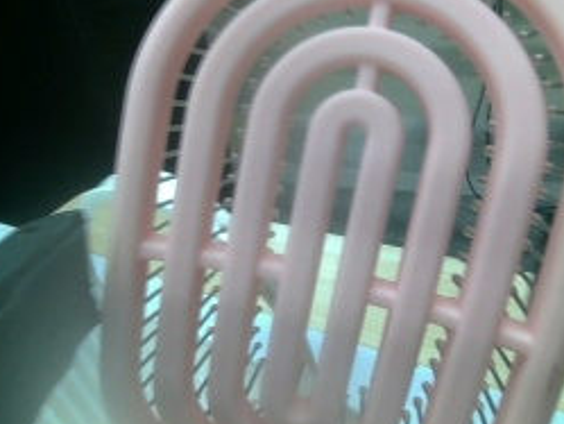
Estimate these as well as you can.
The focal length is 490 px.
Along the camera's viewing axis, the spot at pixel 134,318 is 79mm out.
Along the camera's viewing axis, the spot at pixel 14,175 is 1327mm out.
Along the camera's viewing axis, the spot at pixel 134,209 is 75mm out.
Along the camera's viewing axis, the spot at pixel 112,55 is 1317mm out.
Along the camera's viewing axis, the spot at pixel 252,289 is 75mm out.
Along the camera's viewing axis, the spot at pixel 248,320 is 76mm out.
